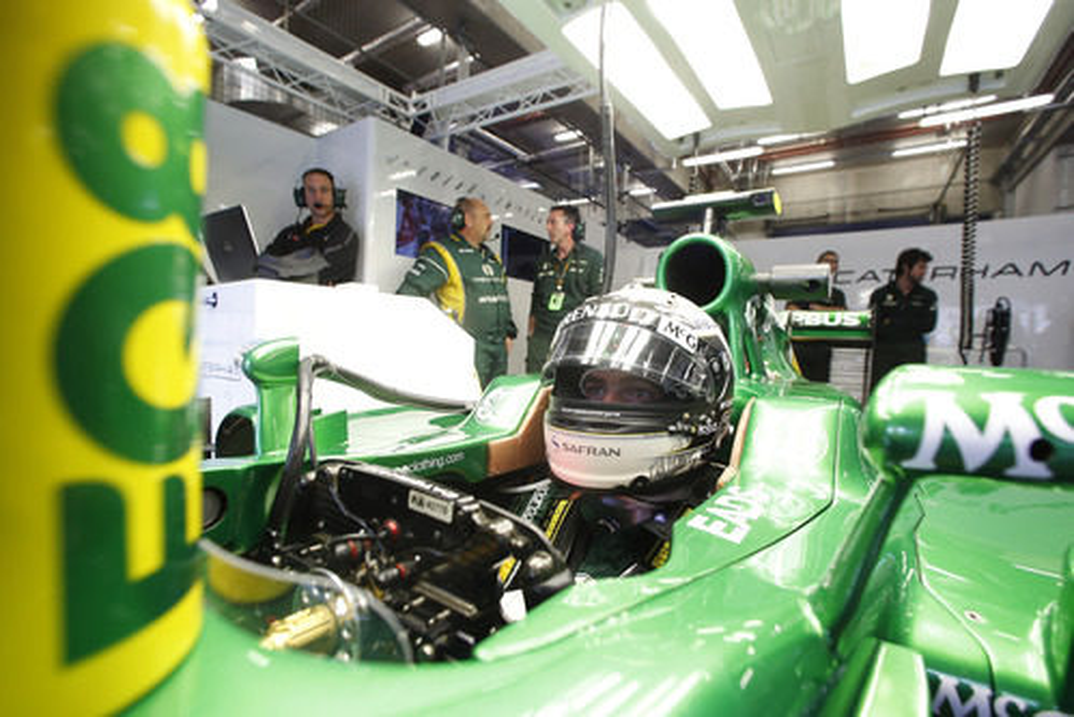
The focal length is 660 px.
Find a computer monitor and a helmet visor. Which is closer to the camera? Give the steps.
Computer monitor: at (231, 244), depth ≈ 259.0 cm
Helmet visor: at (629, 358), depth ≈ 108.9 cm
Comparison: 108.9 < 259.0
Closer to the camera: helmet visor
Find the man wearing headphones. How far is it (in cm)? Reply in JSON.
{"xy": [468, 285], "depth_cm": 309.8}
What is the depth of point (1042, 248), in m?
3.999
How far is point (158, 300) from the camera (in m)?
0.494
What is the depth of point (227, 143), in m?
3.124
